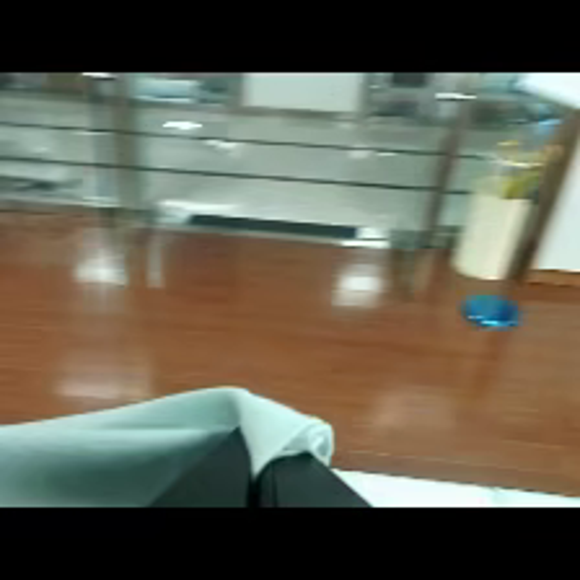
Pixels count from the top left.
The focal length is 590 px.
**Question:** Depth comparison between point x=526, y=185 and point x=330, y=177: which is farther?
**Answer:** Point x=330, y=177.

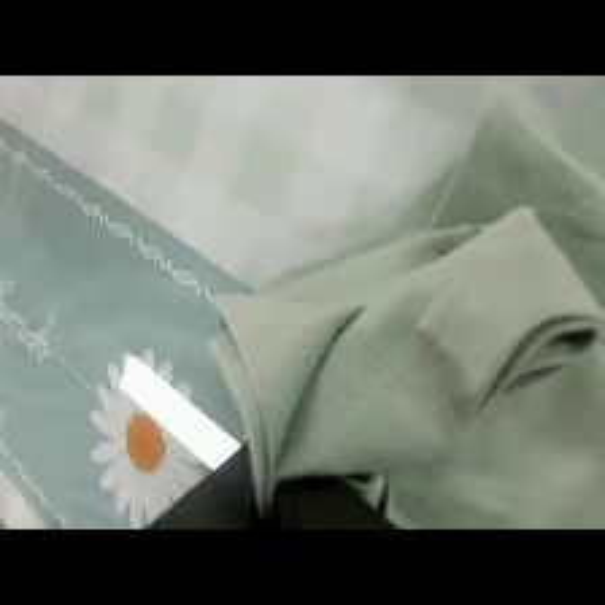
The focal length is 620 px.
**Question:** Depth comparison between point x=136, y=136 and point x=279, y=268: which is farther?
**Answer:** Point x=136, y=136.

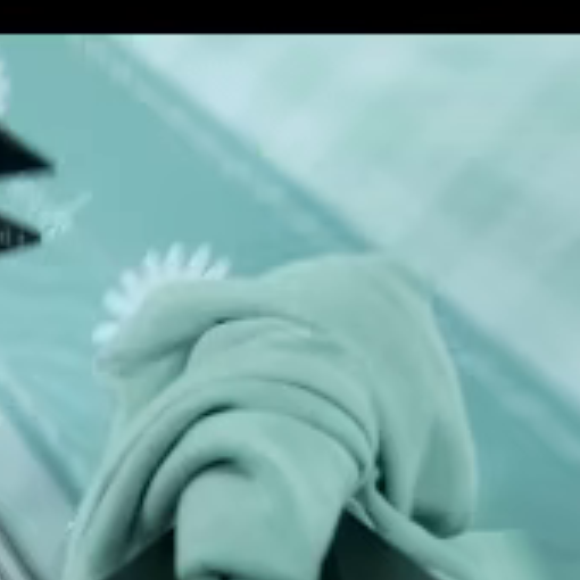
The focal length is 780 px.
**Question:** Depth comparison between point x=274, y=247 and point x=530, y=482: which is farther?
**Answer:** Point x=274, y=247.

